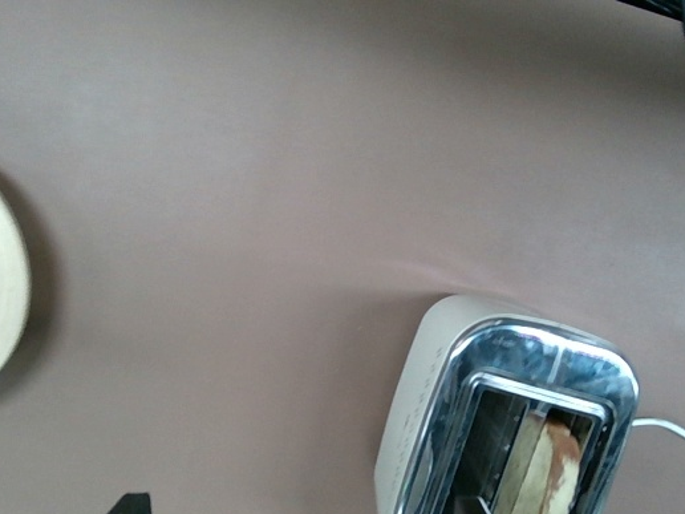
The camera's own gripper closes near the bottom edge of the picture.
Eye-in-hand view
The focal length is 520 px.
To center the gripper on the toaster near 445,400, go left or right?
right

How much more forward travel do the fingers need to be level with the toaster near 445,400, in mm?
215 millimeters

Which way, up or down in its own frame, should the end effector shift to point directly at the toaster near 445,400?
down

